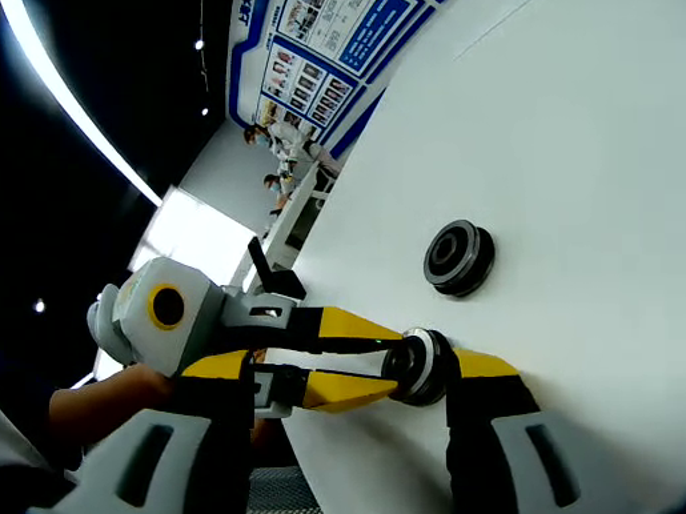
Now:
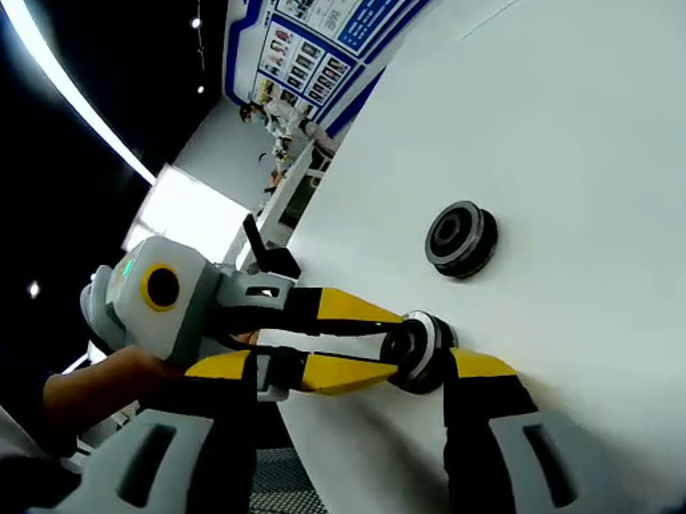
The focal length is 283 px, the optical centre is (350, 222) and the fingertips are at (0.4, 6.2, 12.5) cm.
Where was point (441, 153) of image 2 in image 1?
[439, 173]
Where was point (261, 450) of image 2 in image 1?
[266, 468]
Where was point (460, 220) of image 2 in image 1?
[456, 239]
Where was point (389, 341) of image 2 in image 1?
[390, 358]
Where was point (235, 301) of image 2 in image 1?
[239, 321]
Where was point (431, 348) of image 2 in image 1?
[430, 363]
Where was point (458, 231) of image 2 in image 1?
[455, 250]
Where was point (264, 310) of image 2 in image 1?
[267, 330]
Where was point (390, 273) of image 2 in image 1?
[391, 293]
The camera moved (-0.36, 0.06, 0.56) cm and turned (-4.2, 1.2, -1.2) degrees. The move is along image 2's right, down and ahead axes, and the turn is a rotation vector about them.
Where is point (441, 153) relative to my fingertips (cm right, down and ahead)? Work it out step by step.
Match in image 1: (439, 173)
Lens distortion: small
Corrected for the turn = (439, 173) rotated by (4.2, -1.2, 1.2) degrees = (435, 154)
Disparity in x = 435 - 441 = -6 px, too small to triangulate
Depth ~ 24.5 cm
Right of the camera ~ 8.4 cm
Down from the camera ~ -6.3 cm
Offset = (right, down, depth) - fingertips = (8.4, -6.3, 24.5) - (0.4, 6.2, 12.5) = (8.0, -12.5, 12.0) cm
Between the fingers? no
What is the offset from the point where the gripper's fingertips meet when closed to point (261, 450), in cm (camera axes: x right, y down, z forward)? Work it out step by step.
Match in image 1: (266, 468)
Lens distortion: too large to triangulate
Depth ~ 18.7 cm
Right of the camera ~ -8.2 cm
Down from the camera ~ 21.1 cm
Offset = (right, down, depth) - fingertips = (-8.2, 21.1, 18.7) - (0.4, 6.2, 12.5) = (-8.6, 14.9, 6.2) cm
Between the fingers? no
